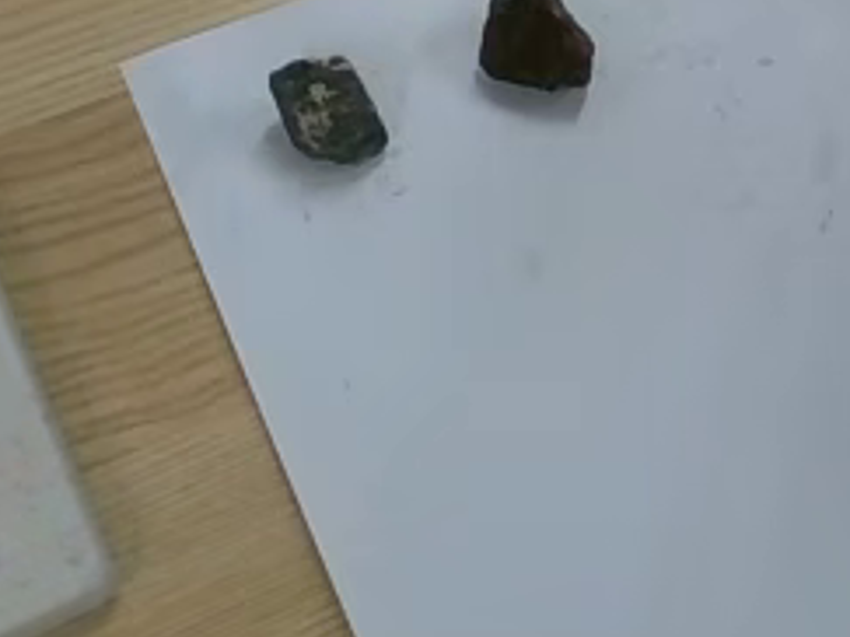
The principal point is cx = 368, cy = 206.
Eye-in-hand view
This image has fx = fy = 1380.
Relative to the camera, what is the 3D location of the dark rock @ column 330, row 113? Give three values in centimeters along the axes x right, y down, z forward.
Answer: (-0.8, -2.0, 30.2)
